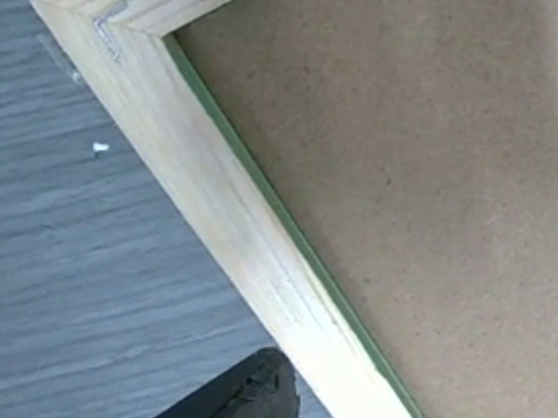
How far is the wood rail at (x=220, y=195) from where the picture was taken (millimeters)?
It's about 178 millimeters away.
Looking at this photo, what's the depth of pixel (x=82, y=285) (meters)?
That's 0.201 meters.
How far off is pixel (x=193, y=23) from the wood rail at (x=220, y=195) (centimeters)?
About 3.2 centimeters, straight-line.
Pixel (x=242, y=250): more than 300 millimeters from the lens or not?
No
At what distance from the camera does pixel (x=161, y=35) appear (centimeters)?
Pixel (x=161, y=35) sits about 17.1 centimeters away.
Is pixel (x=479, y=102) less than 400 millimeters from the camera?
Yes
